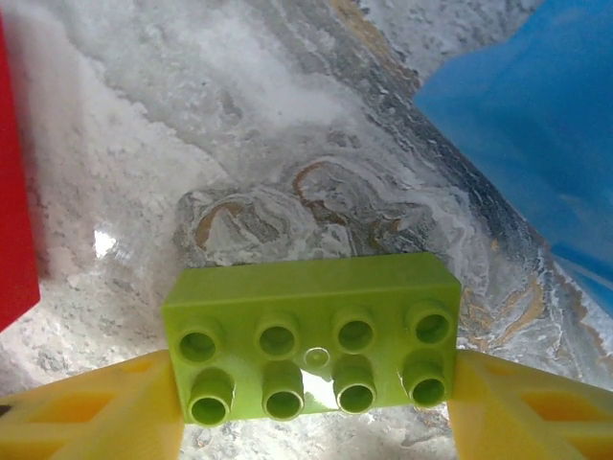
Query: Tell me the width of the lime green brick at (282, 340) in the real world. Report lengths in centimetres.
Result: 3.6 cm
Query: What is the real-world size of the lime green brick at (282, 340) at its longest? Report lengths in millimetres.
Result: 62 mm
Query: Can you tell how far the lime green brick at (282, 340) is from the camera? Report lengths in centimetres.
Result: 8.2 cm
